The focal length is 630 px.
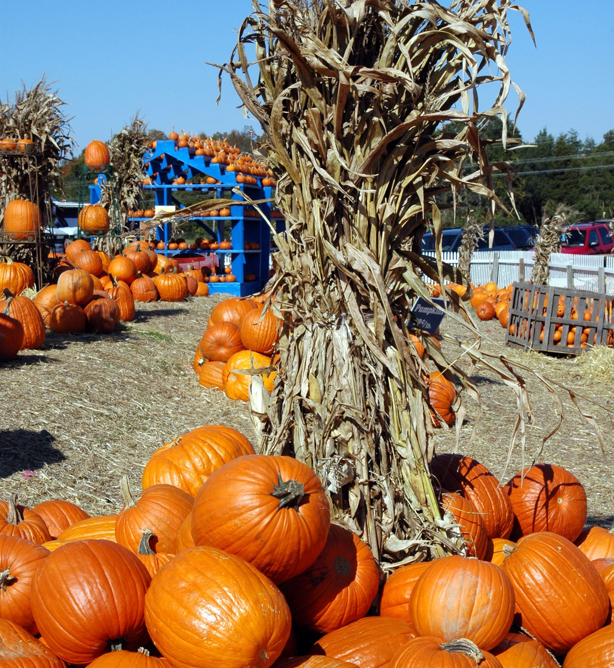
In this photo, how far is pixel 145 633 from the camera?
215 centimetres

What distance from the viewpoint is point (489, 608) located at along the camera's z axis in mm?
2121

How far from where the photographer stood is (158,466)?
3.31 m

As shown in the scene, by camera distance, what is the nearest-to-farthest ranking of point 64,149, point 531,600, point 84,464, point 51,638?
point 51,638 < point 531,600 < point 84,464 < point 64,149

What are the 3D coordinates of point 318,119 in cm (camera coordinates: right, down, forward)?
(5, -88, 258)

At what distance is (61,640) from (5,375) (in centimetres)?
491

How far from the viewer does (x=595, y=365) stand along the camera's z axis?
10.1 m

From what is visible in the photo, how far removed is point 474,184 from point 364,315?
71 centimetres

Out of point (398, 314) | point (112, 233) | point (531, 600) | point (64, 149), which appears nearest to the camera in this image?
point (531, 600)

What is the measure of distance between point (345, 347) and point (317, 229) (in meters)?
0.51

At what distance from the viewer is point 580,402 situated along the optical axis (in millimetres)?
8367

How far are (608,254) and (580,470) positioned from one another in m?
20.3

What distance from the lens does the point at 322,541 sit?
2186 millimetres

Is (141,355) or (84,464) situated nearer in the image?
(84,464)

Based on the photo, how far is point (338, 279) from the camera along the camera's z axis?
2.74 m

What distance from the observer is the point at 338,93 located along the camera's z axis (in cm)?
247

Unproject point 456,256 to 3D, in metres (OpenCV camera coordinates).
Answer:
(5.49, -2.86, 23.22)

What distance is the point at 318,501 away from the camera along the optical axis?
221 centimetres

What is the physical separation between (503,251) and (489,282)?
4.24m

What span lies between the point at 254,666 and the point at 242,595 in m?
0.19

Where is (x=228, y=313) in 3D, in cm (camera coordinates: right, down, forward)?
(-104, -27, 835)

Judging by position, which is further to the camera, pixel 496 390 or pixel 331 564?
pixel 496 390

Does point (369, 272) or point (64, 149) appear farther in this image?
point (64, 149)
